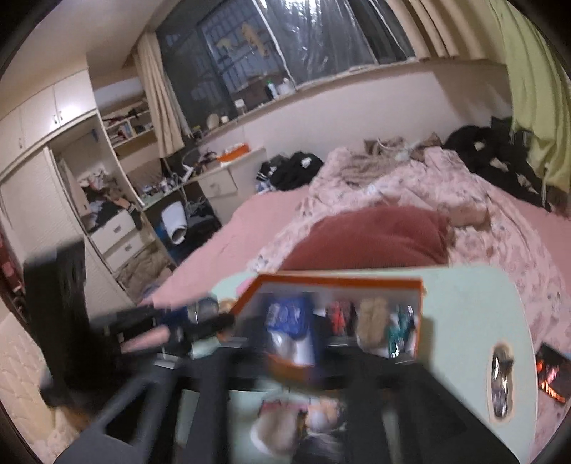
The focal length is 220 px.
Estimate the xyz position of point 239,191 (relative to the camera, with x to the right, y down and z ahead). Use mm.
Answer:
(-312, -344, 1431)

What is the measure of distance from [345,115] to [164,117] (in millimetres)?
1606

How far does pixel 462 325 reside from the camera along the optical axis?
18.9 centimetres

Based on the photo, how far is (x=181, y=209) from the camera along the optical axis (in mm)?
1801

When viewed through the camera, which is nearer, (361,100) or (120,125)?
(361,100)

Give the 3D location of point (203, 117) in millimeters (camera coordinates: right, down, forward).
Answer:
(-784, -1203, 1758)

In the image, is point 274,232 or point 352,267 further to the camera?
point 274,232

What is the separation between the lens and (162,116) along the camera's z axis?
158.3 centimetres

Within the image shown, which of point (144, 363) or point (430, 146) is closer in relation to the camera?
point (144, 363)

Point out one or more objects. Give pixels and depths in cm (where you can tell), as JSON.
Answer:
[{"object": "box", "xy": [339, 280], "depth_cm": 26.4}, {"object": "dark packet", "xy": [551, 371]}]

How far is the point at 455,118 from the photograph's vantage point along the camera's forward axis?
77.5cm

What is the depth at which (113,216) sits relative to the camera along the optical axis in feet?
4.692

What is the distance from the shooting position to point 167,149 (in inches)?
65.92

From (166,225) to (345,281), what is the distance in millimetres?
1853

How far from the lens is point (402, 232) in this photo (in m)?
0.371

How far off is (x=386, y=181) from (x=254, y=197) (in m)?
1.025

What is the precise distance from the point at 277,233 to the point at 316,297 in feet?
2.128

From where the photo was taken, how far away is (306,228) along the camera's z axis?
792 millimetres
